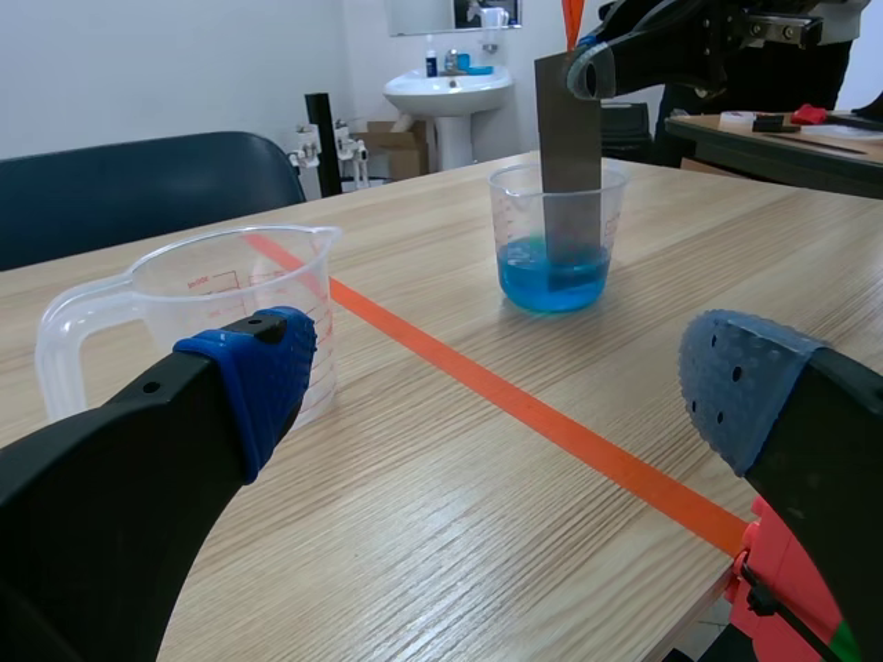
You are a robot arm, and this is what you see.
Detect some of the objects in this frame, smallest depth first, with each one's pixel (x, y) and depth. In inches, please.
1. orange tape strip: [698, 515]; 8.5 in
2. clear plastic measuring jug: [189, 287]; 11.0 in
3. beaker with blue liquid: [555, 250]; 13.6 in
4. dark blue chair: [53, 206]; 24.7 in
5. cardboard box: [687, 164]; 43.5 in
6. white pedestal sink: [451, 101]; 101.6 in
7. cardboard box: [407, 152]; 110.9 in

